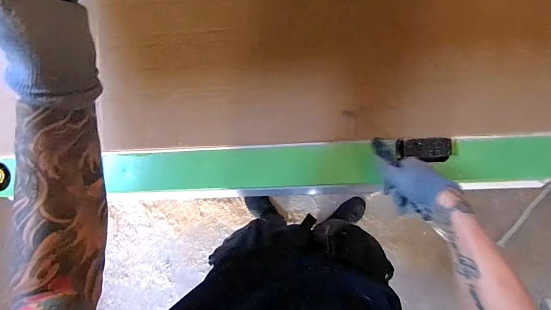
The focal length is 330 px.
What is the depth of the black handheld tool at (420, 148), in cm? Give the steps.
Opposite edges: (395, 150), (452, 150)
Physical size across the view ≈ 11.8 cm
Size in pixels = 452 - 395 = 57 px
Depth = focal length * physical size / size in pixels = 330 * 11.8 / 57 = 68.3 cm
